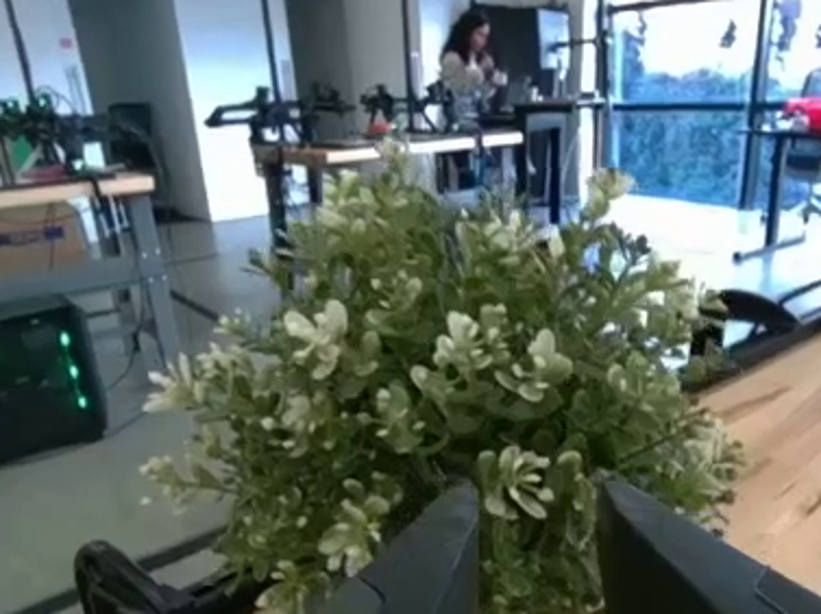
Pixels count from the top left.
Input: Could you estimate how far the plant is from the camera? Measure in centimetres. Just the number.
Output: 18.8
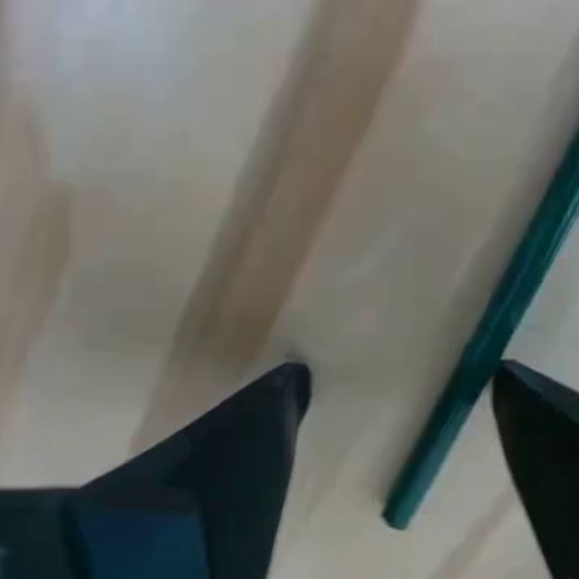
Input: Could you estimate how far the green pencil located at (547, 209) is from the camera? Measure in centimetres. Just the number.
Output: 8.9
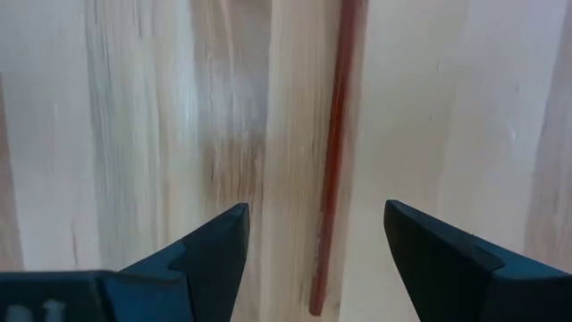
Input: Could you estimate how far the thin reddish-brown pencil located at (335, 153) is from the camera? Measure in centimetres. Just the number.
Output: 14.3
